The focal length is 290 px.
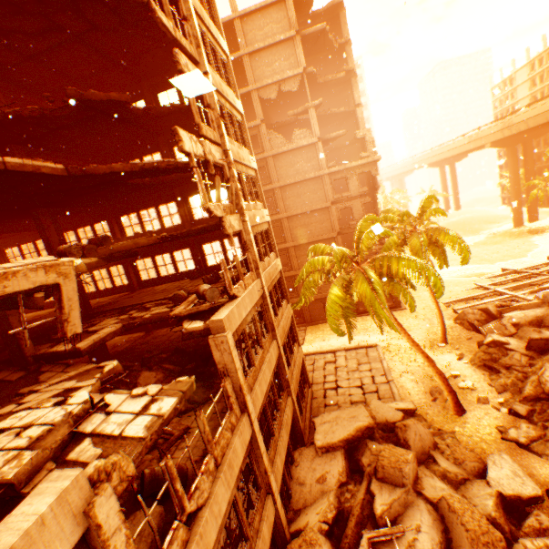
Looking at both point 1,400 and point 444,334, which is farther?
point 444,334

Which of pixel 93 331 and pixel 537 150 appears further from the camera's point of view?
pixel 537 150

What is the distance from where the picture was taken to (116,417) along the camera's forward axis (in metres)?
5.64

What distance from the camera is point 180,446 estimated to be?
827 centimetres

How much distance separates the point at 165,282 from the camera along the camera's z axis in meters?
19.7

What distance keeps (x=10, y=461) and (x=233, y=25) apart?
1391 inches

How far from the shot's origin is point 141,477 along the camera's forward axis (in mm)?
6733

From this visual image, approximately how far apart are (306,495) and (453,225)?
7340 cm

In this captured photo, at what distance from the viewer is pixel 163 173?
40.0 ft

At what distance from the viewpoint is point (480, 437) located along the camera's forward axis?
1329cm

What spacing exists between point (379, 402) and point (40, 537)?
49.8 ft

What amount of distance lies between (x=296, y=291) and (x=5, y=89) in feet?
85.4

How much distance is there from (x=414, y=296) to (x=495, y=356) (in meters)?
16.3

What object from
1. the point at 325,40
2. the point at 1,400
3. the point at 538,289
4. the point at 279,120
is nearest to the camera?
the point at 1,400

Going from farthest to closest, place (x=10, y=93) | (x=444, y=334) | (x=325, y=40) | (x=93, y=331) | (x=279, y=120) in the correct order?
(x=279, y=120), (x=325, y=40), (x=444, y=334), (x=10, y=93), (x=93, y=331)

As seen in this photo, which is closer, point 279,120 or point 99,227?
point 279,120

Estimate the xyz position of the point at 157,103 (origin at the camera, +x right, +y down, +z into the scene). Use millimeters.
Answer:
(-6836, -9979, 17062)

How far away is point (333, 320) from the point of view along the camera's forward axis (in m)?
14.9

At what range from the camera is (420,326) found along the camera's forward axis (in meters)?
26.2

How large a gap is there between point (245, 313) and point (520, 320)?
21584mm

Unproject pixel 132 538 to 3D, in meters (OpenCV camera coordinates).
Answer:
(-2.01, 3.73, 4.18)

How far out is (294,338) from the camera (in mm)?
18671

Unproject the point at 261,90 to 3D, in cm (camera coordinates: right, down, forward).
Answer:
(-122, -1780, 2815)
